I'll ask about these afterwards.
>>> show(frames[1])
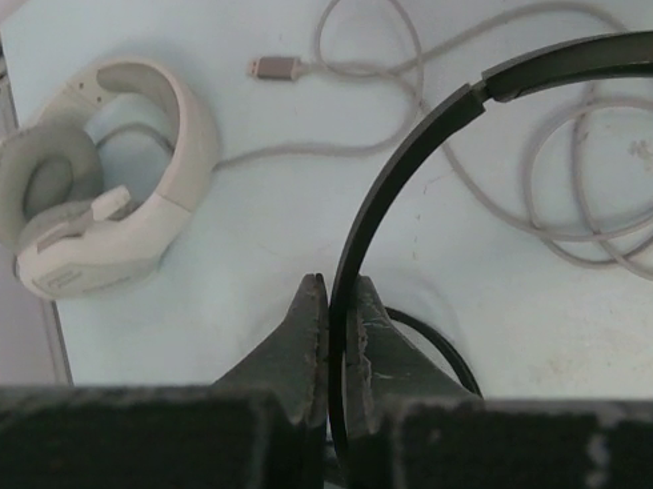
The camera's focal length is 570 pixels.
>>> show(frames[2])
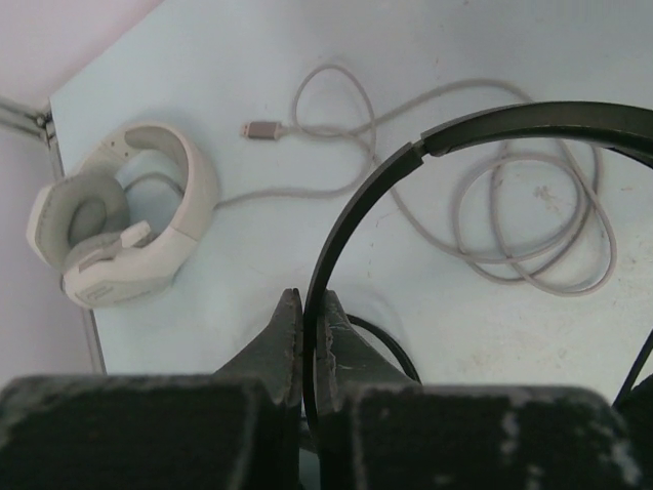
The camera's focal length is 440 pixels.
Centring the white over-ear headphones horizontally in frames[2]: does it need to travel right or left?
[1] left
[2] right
[2] right

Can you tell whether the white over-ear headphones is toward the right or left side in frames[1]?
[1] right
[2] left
[2] left

